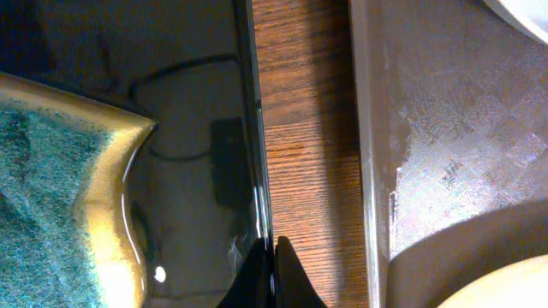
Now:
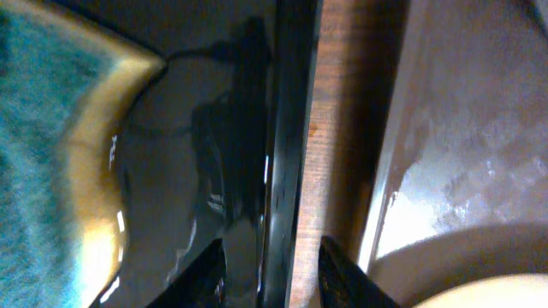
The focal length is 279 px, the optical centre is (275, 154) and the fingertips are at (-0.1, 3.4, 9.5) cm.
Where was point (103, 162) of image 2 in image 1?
[115, 212]
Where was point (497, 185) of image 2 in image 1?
[495, 167]
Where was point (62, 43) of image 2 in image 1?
[67, 128]
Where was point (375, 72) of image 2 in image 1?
[345, 86]
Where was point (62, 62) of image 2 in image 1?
[68, 144]
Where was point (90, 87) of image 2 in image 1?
[93, 158]
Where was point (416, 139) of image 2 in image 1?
[399, 139]
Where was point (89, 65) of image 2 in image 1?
[90, 142]
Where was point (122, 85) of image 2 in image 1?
[120, 149]
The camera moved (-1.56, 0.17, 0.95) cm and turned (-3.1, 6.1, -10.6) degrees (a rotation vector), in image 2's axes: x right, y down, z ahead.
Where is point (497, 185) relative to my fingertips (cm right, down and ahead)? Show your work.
In image 1: (495, 167)
Lens distortion: small
With the camera's turn undone = (495, 167) rotated by (3.1, -6.1, 10.6) degrees = (446, 186)
Parallax in x = 446 − 497 = -51 px
Pixels from centre = 446 − 275 = 171 px
Depth = (focal length × move right − pixels from centre × move ahead) / parallax = (279 × (-1.56) − 171 × 0.95) / (-51) = (-435.24 − 162.45) / (-51) = -597.69 / (-51) = 11.7 cm
Right of the camera = (x − centre x) × depth / focal length = (497 − 275) × 11.7 / 279 = 9.3 cm
Down from the camera = (y − centre y) × depth / focal length = (185 − 154) × 11.7 / 279 = 1.3 cm
From the fingertips = (right, down, depth) − fingertips = (9.3, 1.3, 11.7) − (-0.1, 3.4, 9.5) = (9.4, -2.1, 2.2) cm
Between the fingers? no
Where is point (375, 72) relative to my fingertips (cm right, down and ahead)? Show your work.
In image 1: (345, 86)
Lens distortion: small
With the camera's turn undone = (345, 86) rotated by (3.1, -6.1, 10.6) degrees = (327, 83)
Parallax in x = 327 − 375 = -48 px
Pixels from centre = 327 − 275 = 52 px
Depth = (focal length × move right − pixels from centre × move ahead) / parallax = (279 × (-1.56) − 52 × 0.95) / (-48) = (-435.24 − 49.4) / (-48) = -484.64 / (-48) = 10.1 cm
Right of the camera = (x − centre x) × depth / focal length = (375 − 275) × 10.1 / 279 = 3.6 cm
Down from the camera = (y − centre y) × depth / focal length = (72 − 154) × 10.1 / 279 = -3.0 cm
From the fingertips = (right, down, depth) − fingertips = (3.6, -3.0, 10.1) − (-0.1, 3.4, 9.5) = (3.7, -6.4, 0.6) cm
Between the fingers? no
